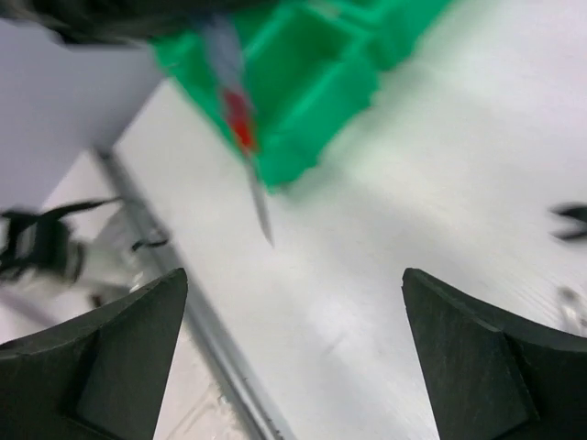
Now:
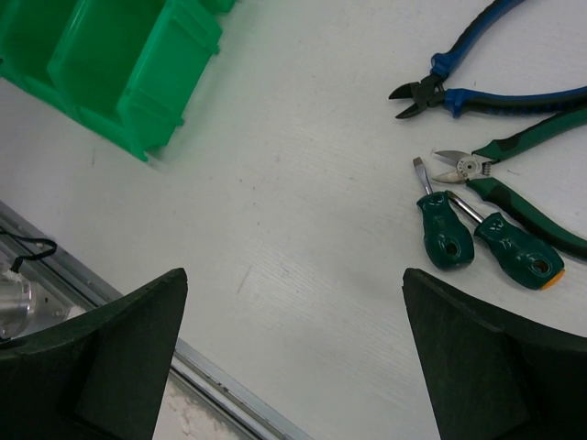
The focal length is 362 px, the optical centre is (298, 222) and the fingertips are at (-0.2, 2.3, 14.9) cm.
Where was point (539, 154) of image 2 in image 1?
out of view
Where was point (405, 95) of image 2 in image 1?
[574, 215]
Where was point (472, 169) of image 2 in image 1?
out of view
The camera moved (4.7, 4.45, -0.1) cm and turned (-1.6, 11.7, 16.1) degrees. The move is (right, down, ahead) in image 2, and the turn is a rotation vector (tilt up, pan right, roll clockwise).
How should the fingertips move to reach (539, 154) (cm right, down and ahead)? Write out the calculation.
Same point in image 1: out of view, so can't triangulate
Depth by eye ≈ 27.1 cm
Right of the camera ≈ 18.4 cm
Down from the camera ≈ -5.2 cm
From the fingertips = (right, down, depth) − fingertips = (18.4, -5.2, 27.1) − (-0.2, 2.3, 14.9) = (18.6, -7.5, 12.2) cm
Between the fingers? no
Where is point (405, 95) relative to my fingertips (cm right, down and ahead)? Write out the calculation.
Same point in image 1: (574, 215)
Lens distortion: small
With the camera's turn undone = (574, 215) rotated by (1.6, -11.7, -16.1) degrees = (461, 148)
Shift in x = 461 − 405 = 56 px
Pixels from centre = 461 − 298 = 163 px
Depth = (focal length × move right − pixels from centre × move ahead) / shift = (362 × 4.7 − 163 × (-0.1)) / 56 = (1701.4 − (-16.3)) / 56 = 1717.7 / 56 = 30.7 cm
Right of the camera = (x − centre x) × depth / focal length = (405 − 298) × 30.7 / 362 = 9.1 cm
Down from the camera = (y − centre y) × depth / focal length = (95 − 222) × 30.7 / 362 = -10.8 cm
From the fingertips = (right, down, depth) − fingertips = (9.1, -10.8, 30.7) − (-0.2, 2.3, 14.9) = (9.3, -13.1, 15.8) cm
Between the fingers? no
